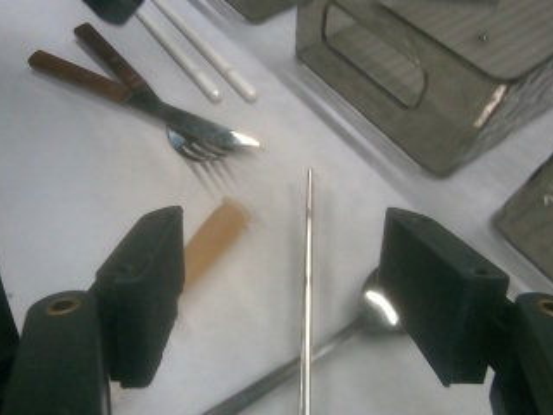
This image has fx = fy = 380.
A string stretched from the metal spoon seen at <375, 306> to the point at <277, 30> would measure 24 cm.
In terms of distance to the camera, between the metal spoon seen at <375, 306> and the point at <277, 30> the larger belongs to the point at <277, 30>.
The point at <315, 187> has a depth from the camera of 23 cm.
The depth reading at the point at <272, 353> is 18 cm.
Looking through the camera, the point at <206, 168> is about 24 cm away.
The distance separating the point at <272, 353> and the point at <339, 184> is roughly 11 cm.
